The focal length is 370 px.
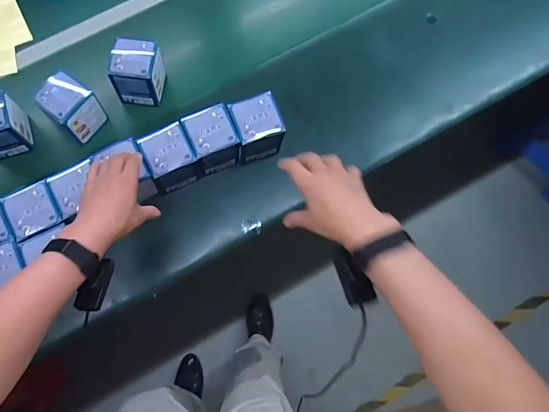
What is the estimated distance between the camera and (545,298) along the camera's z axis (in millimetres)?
1567

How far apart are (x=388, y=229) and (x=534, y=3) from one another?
2.750 feet

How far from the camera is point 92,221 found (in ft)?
1.395

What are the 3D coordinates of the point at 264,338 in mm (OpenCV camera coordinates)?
(-40, 443, 1194)

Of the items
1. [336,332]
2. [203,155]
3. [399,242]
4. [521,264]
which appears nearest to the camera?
[399,242]

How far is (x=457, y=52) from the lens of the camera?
3.001 feet

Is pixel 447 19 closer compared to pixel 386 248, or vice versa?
pixel 386 248

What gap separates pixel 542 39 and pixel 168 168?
87.0cm

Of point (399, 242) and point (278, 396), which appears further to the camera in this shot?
point (278, 396)

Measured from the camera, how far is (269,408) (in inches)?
25.10

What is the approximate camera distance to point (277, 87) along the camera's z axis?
798 mm

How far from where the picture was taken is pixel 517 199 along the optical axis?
1650mm

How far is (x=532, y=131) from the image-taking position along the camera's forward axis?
155.1cm

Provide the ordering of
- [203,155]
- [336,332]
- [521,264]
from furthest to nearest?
[521,264], [336,332], [203,155]

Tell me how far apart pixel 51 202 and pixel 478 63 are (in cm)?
93.6

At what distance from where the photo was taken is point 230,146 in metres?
0.656

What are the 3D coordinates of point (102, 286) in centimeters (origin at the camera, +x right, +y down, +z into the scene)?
(-22.1, 10.2, 43.5)

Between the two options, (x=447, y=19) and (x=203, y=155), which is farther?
(x=447, y=19)

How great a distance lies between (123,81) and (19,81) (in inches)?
11.87

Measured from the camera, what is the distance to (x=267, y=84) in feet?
2.629

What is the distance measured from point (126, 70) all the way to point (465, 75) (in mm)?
725

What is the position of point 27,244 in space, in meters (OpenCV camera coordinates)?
(-0.409, 0.063, 0.550)

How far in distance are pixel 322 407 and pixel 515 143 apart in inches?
48.83
